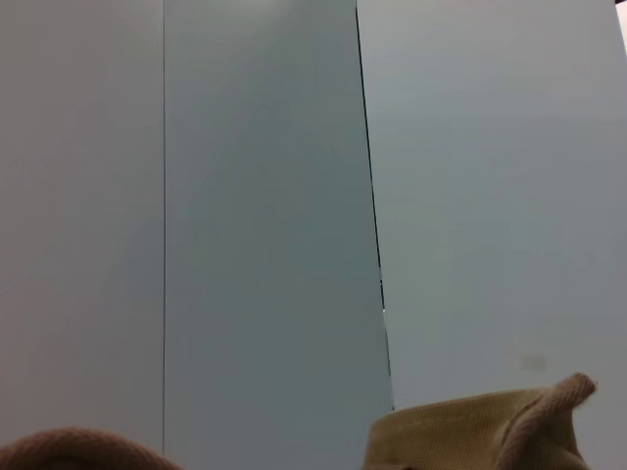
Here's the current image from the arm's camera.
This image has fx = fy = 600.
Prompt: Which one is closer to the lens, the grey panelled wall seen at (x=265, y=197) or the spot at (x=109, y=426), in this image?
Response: spot at (x=109, y=426)

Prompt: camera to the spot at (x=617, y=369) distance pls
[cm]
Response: 64.8

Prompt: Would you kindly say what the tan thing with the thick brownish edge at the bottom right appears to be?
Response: It looks like something made of fabric with a thick, cord-like edge, though exactly what it is isn't clear.

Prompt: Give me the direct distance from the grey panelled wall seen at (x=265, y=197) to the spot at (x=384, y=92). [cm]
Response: 27.9

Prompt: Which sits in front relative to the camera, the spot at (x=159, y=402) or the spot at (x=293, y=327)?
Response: spot at (x=159, y=402)

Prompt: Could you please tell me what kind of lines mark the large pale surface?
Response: Thin, dark, roughly vertical seams

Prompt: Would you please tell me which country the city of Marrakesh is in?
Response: Marrakesh is in Morocco.

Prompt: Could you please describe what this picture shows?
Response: Tall, smooth grey panels separated by thin seams fill most of the view, with a tan, brown-edged item at the bottom right and a brownish curved edge at the bottom left.

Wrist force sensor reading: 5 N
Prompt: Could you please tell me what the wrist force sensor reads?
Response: 5 N

